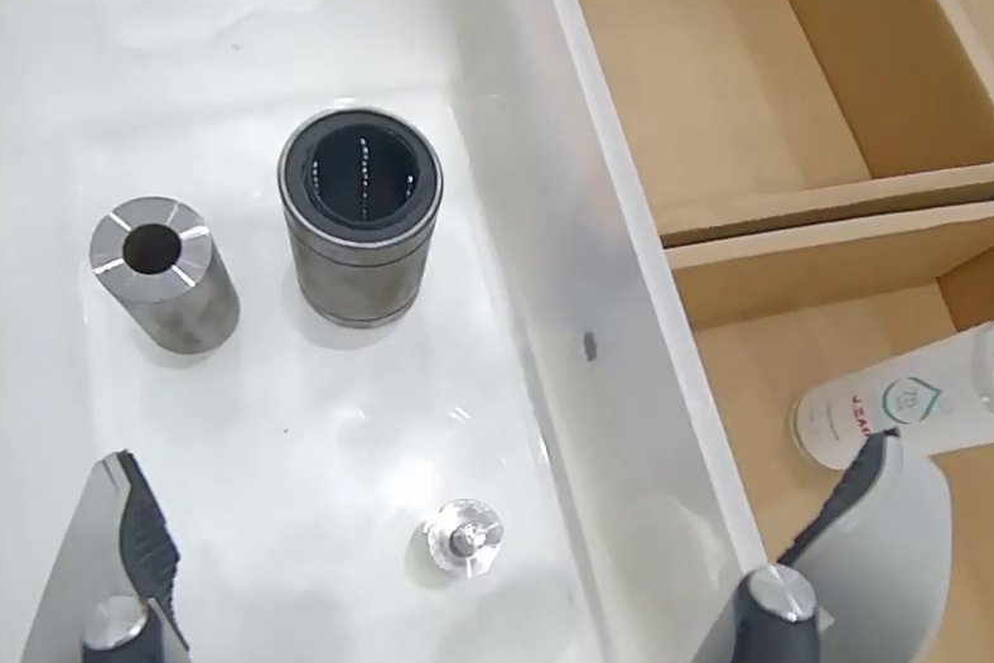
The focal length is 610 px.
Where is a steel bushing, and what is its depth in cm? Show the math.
Location: (163, 277)
Opposite edges: (128, 311), (211, 234)
Apparent size = sqrt((211 - 128)^2 + (311 - 234)^2) = 113 px
Actual size ≈ 3.6 cm
Distance from the camera = focal length * actual size / apparent size = 610 * 3.6 / 113 = 19.4 cm
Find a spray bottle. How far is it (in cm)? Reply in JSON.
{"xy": [988, 376], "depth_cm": 17.8}
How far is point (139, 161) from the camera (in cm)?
24.5
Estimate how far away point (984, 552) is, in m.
0.270
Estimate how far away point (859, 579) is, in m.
0.084
